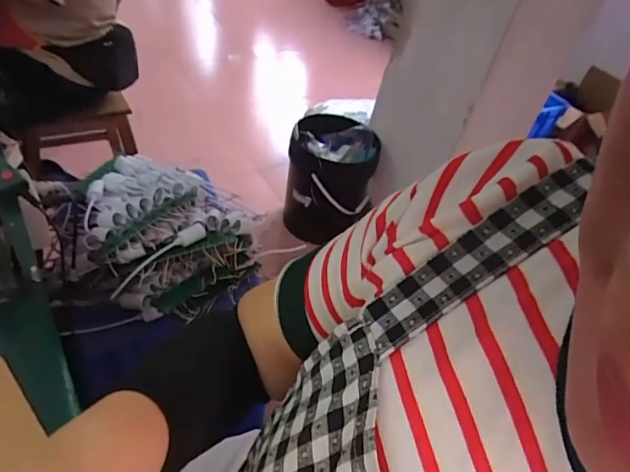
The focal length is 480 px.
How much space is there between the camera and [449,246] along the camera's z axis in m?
0.24

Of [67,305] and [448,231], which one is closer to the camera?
[448,231]

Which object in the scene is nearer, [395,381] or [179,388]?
[395,381]

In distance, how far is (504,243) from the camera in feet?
0.76

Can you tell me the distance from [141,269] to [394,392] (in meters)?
0.69

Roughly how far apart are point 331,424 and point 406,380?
0.137 ft

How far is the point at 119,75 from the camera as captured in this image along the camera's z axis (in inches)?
50.75

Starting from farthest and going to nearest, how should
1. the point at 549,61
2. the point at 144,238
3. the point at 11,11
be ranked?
the point at 549,61
the point at 11,11
the point at 144,238

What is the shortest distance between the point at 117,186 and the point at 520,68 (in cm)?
112.7

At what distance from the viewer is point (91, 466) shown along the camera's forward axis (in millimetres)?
196

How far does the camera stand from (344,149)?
5.905ft

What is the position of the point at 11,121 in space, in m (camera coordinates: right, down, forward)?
(-0.821, -0.310, 1.297)

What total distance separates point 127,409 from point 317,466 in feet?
0.33

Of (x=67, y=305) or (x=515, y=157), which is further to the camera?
(x=67, y=305)

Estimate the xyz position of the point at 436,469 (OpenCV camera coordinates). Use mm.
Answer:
(50, 96, 197)

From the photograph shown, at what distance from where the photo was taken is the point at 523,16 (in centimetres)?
119.3

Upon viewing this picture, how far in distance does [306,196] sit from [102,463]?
1.52 m

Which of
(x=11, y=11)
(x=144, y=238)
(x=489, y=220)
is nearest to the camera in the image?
(x=489, y=220)

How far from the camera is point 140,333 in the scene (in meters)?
0.83

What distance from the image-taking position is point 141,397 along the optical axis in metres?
0.25

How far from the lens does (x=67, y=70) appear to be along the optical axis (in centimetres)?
121.0

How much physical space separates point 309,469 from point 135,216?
2.384 ft

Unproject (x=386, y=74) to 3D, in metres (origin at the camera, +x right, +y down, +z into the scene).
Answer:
(0.244, -0.549, 1.633)
